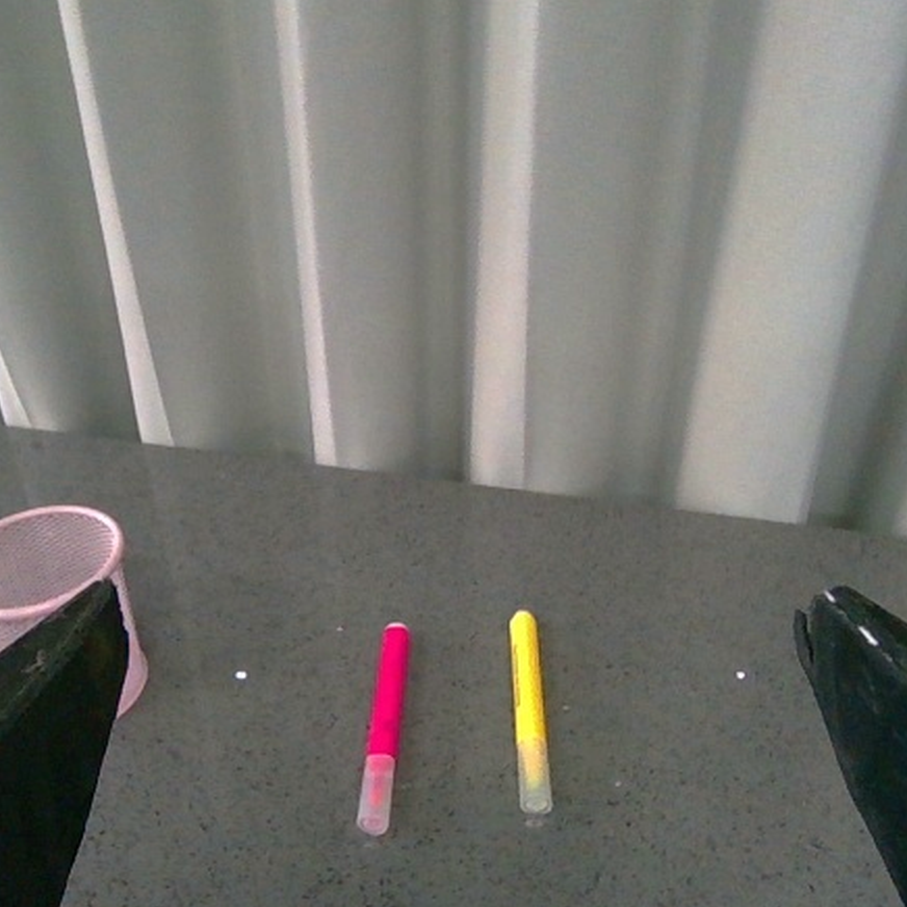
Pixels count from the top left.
**Question:** From the camera's view, which side of the gripper, left or right, is the same side the pink cup is on?
**Answer:** left

**Question:** After a pan to centre the pink cup that stops halfway, on which side of centre does the pink cup remain, right or left?
**Answer:** left

